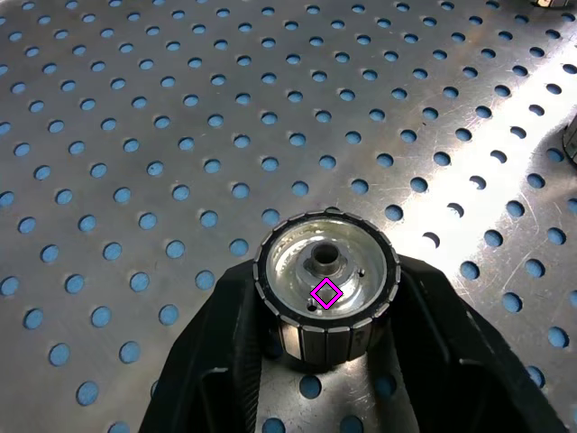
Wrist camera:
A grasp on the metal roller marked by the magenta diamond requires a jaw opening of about 36 mm.
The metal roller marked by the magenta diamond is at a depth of 88 mm.
